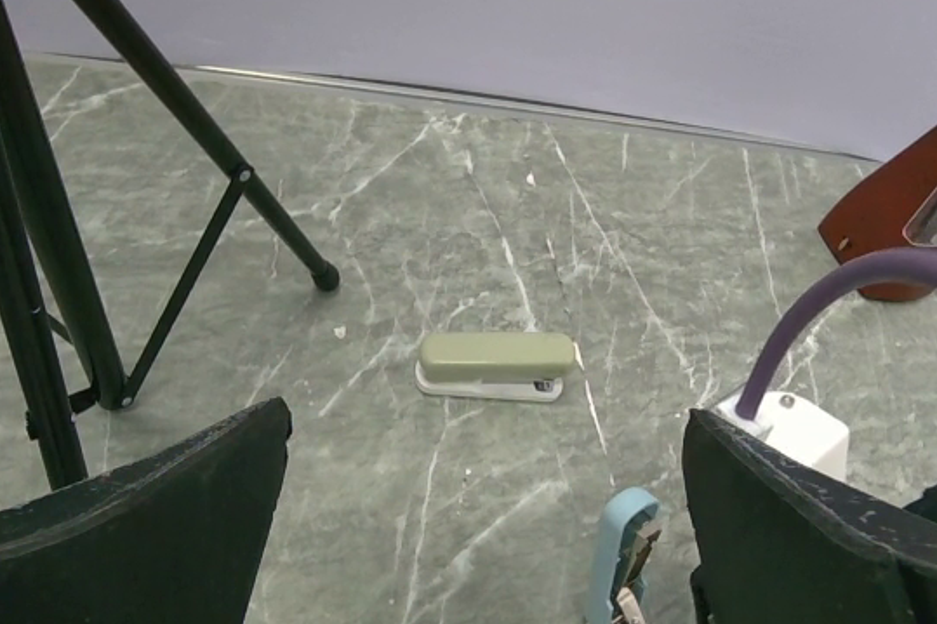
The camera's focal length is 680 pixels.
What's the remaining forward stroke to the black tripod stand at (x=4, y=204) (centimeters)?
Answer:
8.9
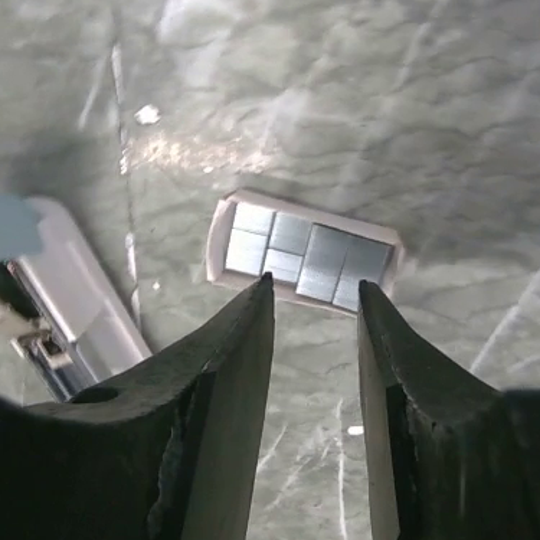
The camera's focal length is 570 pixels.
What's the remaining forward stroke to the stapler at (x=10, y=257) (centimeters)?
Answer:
1.2
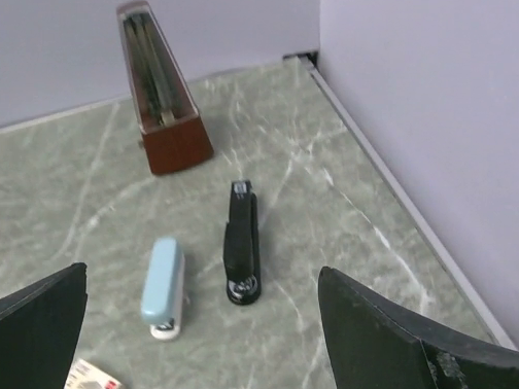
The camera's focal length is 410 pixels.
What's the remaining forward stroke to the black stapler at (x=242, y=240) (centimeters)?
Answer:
16.9
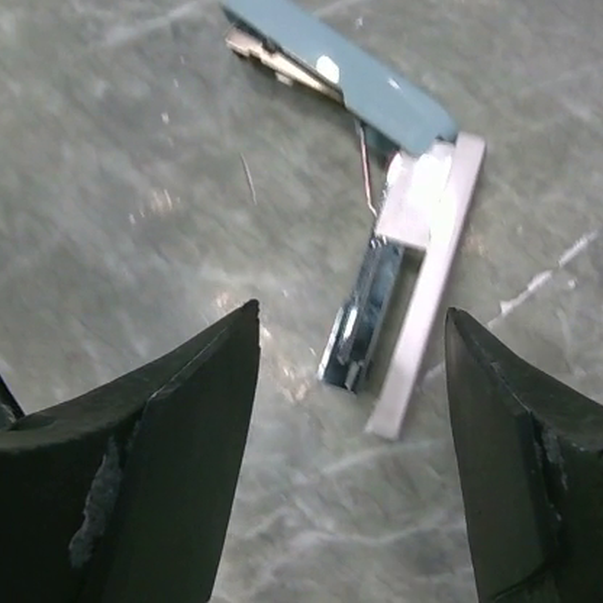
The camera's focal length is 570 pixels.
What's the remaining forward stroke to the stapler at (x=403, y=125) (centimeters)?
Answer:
7.7
